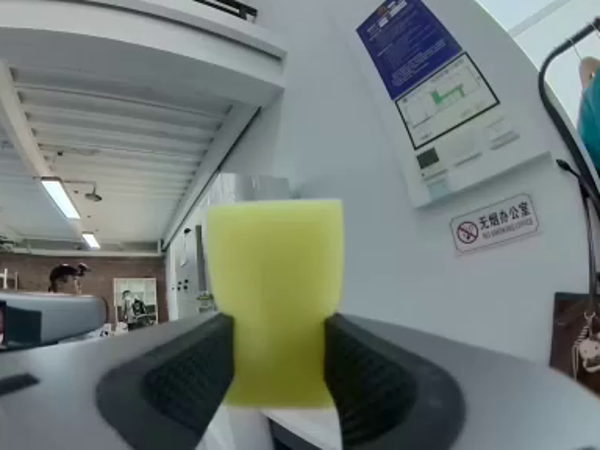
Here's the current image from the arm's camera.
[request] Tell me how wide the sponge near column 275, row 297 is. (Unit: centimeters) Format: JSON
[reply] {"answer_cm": 5.5}
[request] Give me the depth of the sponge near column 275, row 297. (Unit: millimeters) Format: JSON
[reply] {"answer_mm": 100}
